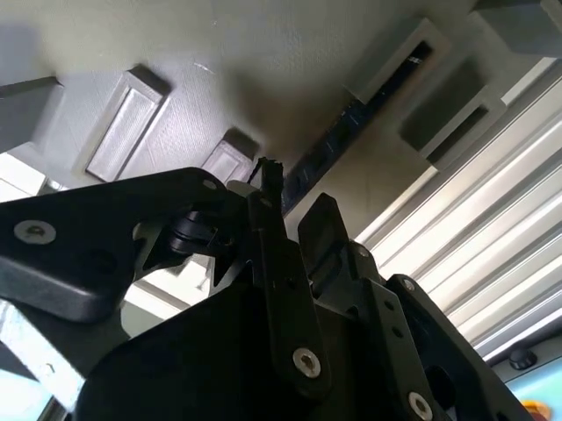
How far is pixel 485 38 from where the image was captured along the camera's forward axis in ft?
0.47

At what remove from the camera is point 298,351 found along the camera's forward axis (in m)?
0.07

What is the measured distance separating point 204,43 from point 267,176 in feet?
0.21

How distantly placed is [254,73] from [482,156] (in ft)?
0.40

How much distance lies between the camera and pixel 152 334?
0.06m

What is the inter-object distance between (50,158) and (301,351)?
160 millimetres

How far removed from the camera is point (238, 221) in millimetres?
108

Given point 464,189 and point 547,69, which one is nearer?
point 547,69

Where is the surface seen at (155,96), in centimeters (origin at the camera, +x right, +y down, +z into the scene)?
(-5.3, -4.8, 14.7)

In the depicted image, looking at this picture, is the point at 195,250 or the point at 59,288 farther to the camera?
the point at 195,250

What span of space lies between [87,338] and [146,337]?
11mm

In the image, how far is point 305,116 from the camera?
0.16 m

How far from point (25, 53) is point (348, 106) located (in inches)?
5.45

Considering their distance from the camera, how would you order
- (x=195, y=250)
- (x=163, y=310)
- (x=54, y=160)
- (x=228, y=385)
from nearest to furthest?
1. (x=228, y=385)
2. (x=195, y=250)
3. (x=54, y=160)
4. (x=163, y=310)

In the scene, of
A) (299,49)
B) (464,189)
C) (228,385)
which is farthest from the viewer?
(464,189)

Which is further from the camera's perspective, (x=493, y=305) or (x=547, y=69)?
(x=493, y=305)

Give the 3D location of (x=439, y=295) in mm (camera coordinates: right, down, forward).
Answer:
(102, 55, 221)

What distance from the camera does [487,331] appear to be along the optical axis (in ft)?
0.78

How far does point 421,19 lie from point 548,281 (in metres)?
0.19

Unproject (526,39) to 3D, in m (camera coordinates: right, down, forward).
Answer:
(0.093, -0.064, 0.130)

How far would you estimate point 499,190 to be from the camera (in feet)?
0.61

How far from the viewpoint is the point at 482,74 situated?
150 millimetres

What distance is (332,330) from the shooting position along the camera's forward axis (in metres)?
0.08
